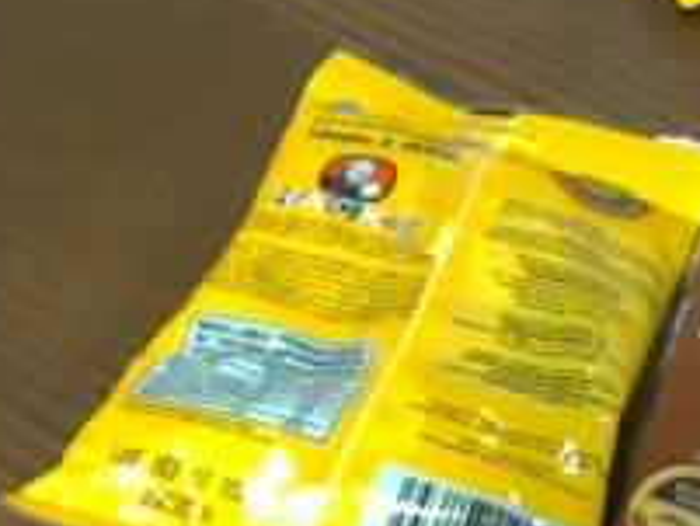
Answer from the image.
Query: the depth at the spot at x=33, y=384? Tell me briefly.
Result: The spot at x=33, y=384 appears at a camera distance of 25.9 cm.
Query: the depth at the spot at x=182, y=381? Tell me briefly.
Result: The spot at x=182, y=381 appears at a camera distance of 23.3 cm.
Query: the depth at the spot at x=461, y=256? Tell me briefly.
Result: The spot at x=461, y=256 appears at a camera distance of 25.5 cm.
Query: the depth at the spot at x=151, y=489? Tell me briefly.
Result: The spot at x=151, y=489 appears at a camera distance of 21.6 cm.
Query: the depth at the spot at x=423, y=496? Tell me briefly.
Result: The spot at x=423, y=496 appears at a camera distance of 21.1 cm.
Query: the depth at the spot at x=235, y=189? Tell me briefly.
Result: The spot at x=235, y=189 appears at a camera distance of 30.3 cm.
